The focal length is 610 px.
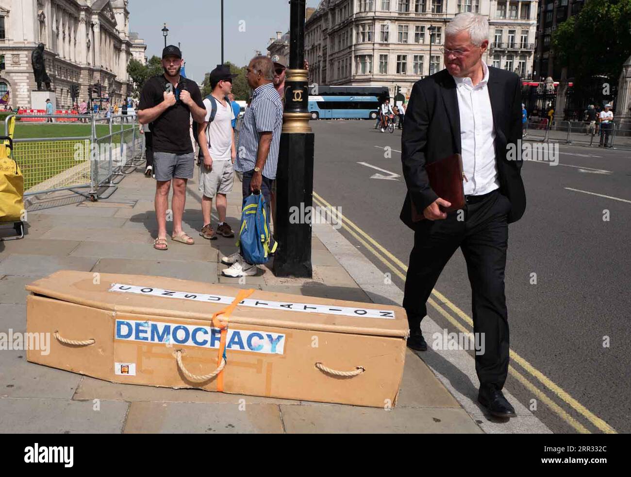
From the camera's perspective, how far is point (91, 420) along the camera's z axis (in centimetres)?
299

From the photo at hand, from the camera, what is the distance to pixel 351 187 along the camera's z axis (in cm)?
1290

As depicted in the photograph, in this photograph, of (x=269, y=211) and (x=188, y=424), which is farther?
(x=269, y=211)

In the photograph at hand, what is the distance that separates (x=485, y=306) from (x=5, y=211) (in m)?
5.14

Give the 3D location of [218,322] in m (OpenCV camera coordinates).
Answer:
(-0.51, 0.44, 3.20)

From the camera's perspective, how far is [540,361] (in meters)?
4.08

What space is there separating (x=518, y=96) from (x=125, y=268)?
3.93m

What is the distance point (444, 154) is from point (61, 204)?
7.54 m

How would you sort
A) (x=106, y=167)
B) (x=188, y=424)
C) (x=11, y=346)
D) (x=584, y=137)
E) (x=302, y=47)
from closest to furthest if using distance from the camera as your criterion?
(x=188, y=424), (x=11, y=346), (x=302, y=47), (x=106, y=167), (x=584, y=137)

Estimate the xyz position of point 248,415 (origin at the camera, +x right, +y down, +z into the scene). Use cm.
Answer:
(-34, 90, 312)

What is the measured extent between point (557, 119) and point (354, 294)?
165ft

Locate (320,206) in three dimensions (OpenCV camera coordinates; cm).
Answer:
(8, -56, 1059)

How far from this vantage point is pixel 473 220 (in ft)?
11.1

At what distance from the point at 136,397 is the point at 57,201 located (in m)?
7.00

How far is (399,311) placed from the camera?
3.49 m

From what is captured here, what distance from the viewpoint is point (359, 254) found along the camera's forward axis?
6.93 m

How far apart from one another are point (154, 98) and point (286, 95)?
5.50 ft

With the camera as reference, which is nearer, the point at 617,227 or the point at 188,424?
the point at 188,424

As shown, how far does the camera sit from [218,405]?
3.21 metres

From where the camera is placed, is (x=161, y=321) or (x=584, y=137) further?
(x=584, y=137)

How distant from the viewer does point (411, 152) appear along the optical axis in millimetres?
3373

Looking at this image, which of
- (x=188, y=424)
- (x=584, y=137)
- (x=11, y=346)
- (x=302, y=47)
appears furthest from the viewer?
(x=584, y=137)

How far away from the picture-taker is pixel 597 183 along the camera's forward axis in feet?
43.6
